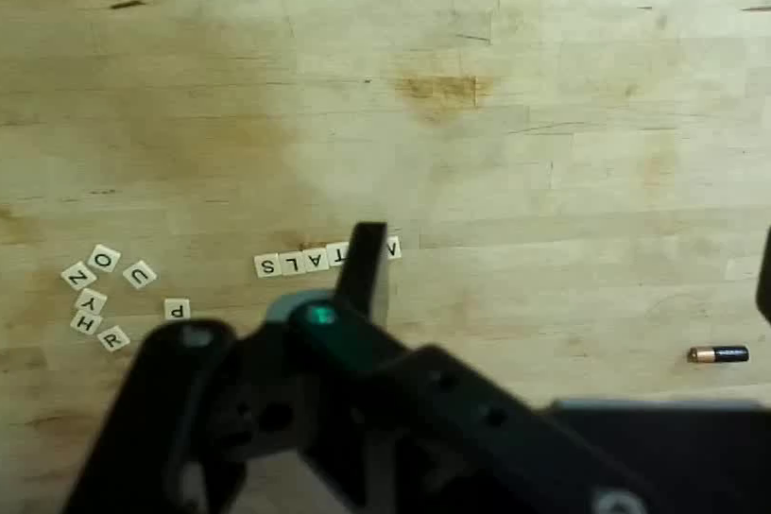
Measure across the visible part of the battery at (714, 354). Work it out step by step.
Actual span ≈ 5.4 cm
Endpoints: (687, 354), (748, 354)
Span in the image = 748 - 687 = 61 px
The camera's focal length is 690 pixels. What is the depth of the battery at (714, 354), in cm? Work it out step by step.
Distance = focal length × actual span / span in the image = 690 × 5.4 / 61 = 61.1 cm
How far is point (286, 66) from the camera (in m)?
0.485
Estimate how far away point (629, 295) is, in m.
0.590
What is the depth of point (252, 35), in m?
0.474
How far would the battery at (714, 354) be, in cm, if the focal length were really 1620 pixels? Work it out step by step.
Distance = focal length × actual span / span in the image = 1620 × 5.4 / 61 = 143.4 cm
